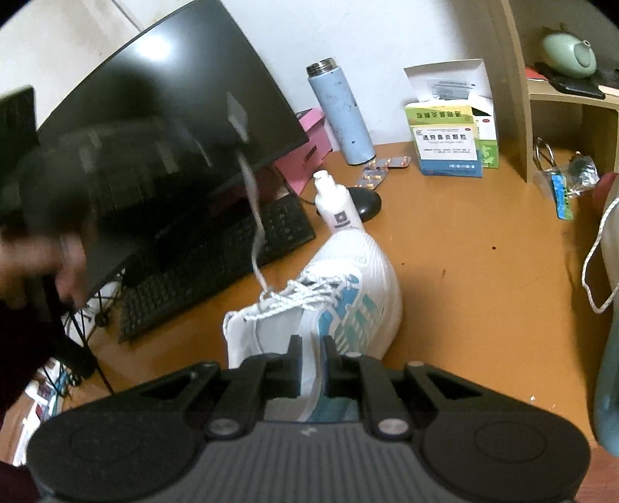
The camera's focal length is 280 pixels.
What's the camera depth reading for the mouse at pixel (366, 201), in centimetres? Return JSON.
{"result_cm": 40.2}
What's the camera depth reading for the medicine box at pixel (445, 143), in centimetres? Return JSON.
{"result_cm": 35.4}
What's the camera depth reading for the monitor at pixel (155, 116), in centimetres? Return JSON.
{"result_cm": 34.9}
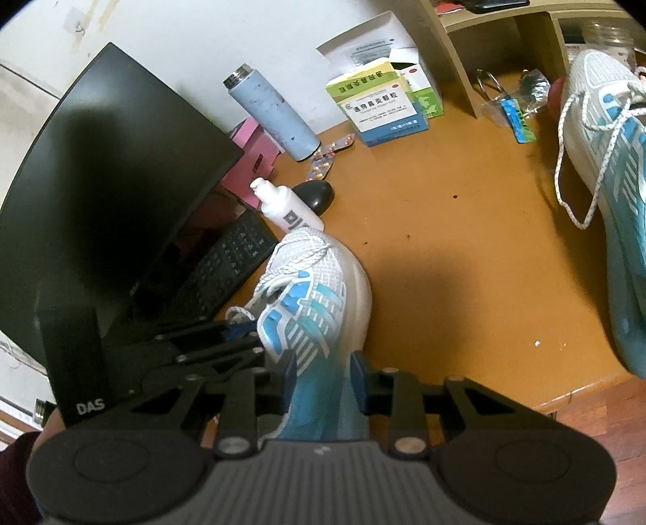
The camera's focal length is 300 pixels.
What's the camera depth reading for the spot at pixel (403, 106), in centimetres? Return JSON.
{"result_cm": 34.0}
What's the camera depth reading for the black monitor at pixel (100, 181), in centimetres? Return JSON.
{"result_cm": 34.5}
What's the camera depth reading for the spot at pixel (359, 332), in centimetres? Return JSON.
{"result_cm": 25.0}
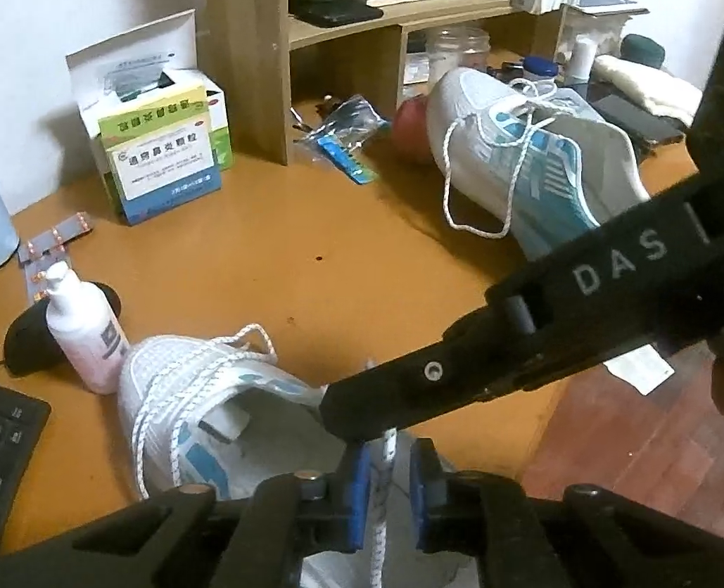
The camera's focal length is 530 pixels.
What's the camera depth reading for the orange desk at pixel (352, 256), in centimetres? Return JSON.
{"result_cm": 44.5}
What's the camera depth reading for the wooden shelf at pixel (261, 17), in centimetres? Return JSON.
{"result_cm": 43.3}
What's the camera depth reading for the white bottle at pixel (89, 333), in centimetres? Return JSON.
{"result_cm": 30.6}
